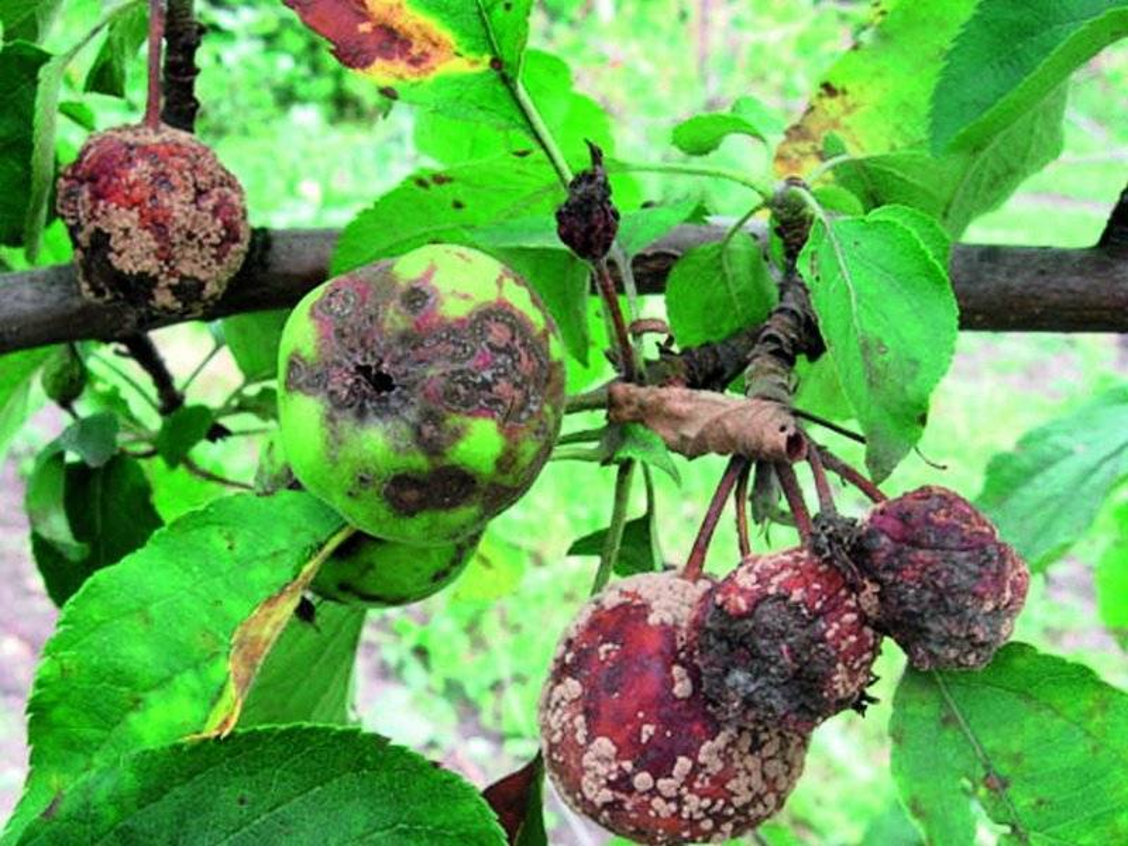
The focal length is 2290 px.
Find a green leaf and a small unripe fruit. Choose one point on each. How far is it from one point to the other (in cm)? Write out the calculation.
Green leaf: at (881, 327), depth ≈ 38.1 cm
Small unripe fruit: at (422, 394), depth ≈ 35.6 cm
Difference across the image ≈ 7.6 cm
Depth difference = 38.1 - 35.6 = 2.5 cm
Distance = sqrt(difference across the image^2 + depth difference^2) = sqrt(7.6^2 + 2.5^2) = 8.0 cm
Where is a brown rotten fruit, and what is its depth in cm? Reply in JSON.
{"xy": [152, 219], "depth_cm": 43.6}
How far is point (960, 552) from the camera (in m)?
0.359
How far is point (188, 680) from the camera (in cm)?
36.8
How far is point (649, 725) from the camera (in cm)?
36.9
